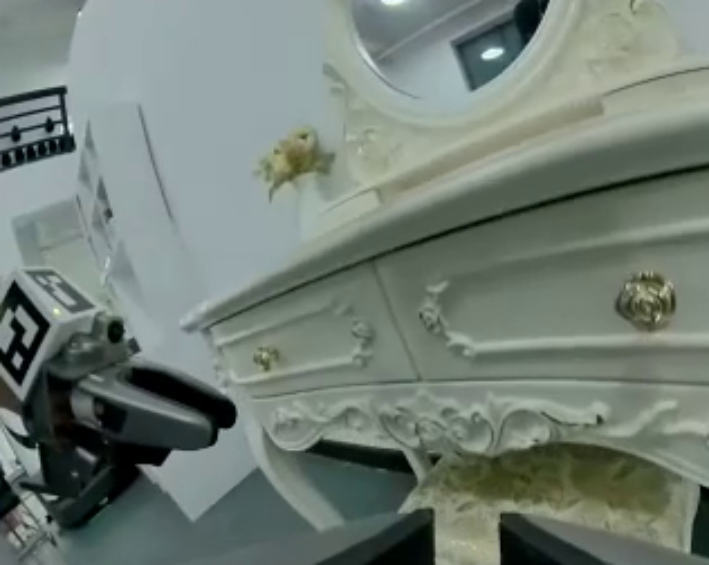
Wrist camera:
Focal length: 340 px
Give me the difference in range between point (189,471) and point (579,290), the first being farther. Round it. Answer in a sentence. The front-to-back separation from point (579,290) back to point (189,471) is 128cm.
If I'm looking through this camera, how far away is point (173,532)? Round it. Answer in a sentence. Point (173,532) appears at a camera distance of 137cm.
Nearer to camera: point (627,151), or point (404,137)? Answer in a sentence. Out of point (627,151) and point (404,137), closest to the camera is point (627,151).
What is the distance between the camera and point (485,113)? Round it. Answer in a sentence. Along the camera's viewing axis, point (485,113) is 54cm out.
